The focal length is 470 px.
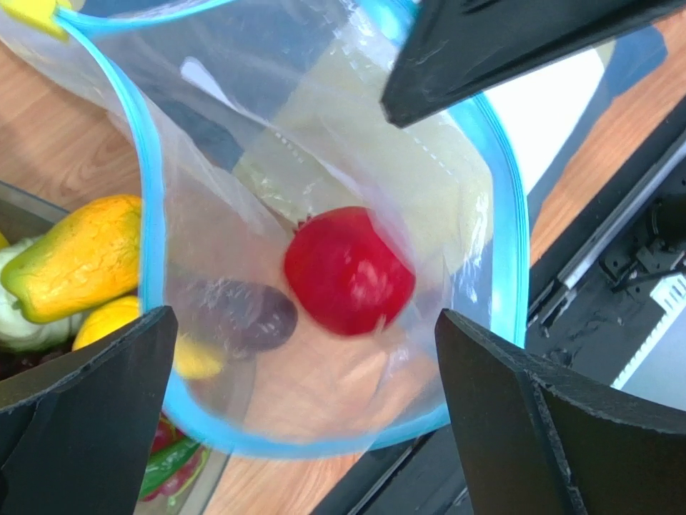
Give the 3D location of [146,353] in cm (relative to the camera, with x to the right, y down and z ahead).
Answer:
(-5.2, 2.5, 11.7)

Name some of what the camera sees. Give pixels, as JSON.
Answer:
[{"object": "glossy round toy fruit", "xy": [349, 270]}, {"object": "light-blue zipper strip", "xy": [149, 236]}, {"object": "clear plastic zip-top bag", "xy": [221, 161]}]

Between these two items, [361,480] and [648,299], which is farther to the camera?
[648,299]

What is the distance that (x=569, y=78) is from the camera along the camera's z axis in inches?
15.15

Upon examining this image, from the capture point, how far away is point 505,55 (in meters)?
0.14

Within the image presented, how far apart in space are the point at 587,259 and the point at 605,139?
14.6cm

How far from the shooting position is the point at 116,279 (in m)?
0.28

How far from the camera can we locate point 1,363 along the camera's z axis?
1.015 feet

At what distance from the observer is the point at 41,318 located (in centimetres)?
26.9

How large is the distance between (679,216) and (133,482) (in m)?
0.59

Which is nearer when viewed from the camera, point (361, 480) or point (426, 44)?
point (426, 44)

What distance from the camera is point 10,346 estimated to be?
303 millimetres

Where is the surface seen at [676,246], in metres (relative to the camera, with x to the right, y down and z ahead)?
(0.372, -0.012, 0.545)

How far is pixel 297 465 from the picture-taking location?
43.4cm

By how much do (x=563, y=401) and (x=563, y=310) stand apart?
49.3 centimetres

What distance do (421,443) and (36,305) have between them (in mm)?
372

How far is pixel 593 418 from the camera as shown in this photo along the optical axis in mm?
71

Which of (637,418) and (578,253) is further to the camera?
(578,253)
